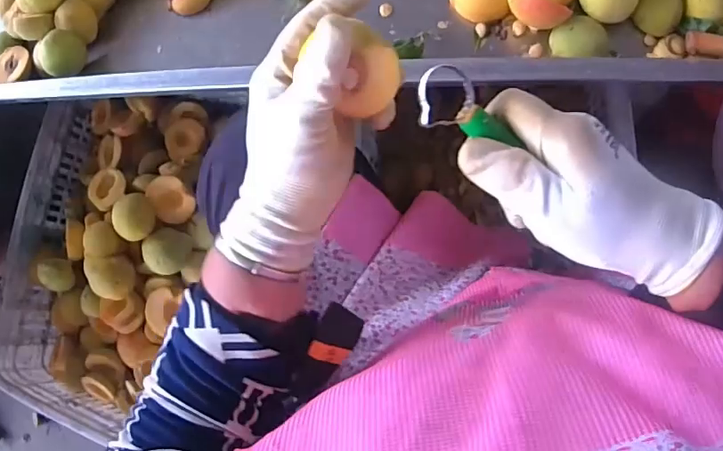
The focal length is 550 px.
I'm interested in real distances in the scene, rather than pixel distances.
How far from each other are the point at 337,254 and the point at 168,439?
22.0 centimetres

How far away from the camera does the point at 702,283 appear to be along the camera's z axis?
0.846 ft

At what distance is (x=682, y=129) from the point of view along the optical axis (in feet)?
2.833

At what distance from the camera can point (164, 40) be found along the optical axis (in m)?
0.589

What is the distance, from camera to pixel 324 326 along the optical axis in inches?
14.85

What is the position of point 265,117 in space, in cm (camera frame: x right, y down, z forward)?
(-5.7, -6.3, 31.5)

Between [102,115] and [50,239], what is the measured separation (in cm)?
22.7

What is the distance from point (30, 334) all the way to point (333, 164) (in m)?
0.731

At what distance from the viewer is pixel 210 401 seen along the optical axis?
0.339 meters

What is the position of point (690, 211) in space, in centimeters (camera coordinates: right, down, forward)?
(18.3, -0.1, 26.6)

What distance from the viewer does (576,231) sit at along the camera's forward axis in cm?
26.8

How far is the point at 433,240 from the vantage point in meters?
0.530

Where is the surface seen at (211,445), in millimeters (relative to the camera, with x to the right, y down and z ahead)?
(-98, 151, 338)

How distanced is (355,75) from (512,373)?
0.189 m

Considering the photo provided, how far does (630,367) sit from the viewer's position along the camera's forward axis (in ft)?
0.819

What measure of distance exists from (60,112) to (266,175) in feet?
1.993

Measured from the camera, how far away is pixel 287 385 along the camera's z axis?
364mm
